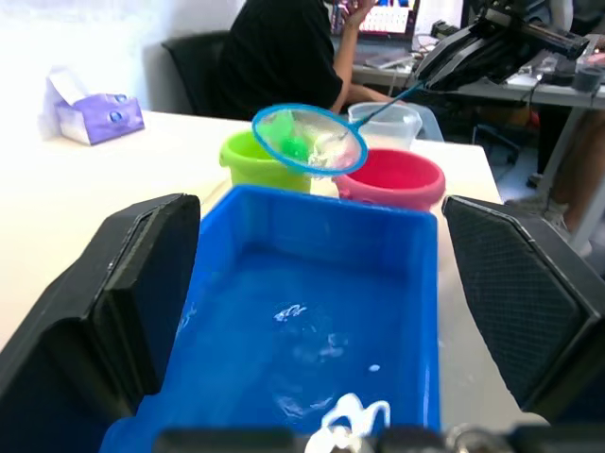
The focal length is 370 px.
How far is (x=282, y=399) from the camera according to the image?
246 mm

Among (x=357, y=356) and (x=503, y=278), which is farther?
(x=357, y=356)

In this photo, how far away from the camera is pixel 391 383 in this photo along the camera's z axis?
0.818 ft

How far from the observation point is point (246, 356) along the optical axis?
0.912 ft

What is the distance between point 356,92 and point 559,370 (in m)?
1.132

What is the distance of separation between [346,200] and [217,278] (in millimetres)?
137

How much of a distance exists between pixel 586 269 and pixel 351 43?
1.121 m

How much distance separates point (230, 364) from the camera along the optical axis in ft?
0.890

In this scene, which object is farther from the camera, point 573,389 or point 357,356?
point 357,356

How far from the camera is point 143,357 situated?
0.064m

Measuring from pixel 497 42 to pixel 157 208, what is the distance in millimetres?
297

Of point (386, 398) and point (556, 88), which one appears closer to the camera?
point (386, 398)

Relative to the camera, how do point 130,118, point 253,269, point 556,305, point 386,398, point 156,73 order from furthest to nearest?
point 156,73
point 130,118
point 253,269
point 386,398
point 556,305

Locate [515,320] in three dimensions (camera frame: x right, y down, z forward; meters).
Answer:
(0.040, 0.017, 0.069)

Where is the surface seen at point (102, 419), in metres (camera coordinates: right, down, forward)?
(-0.034, 0.033, 0.063)

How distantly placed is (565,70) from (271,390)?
1221 millimetres

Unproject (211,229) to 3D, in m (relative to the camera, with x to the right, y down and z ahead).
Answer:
(-0.077, 0.002, 0.314)

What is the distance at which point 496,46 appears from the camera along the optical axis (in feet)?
0.904

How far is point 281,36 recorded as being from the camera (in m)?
0.989

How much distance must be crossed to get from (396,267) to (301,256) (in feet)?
0.302

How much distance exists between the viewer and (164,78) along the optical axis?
3.338 feet

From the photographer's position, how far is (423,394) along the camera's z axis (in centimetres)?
19.2

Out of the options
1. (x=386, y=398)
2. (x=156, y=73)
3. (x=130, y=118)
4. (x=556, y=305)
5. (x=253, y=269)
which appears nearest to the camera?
(x=556, y=305)
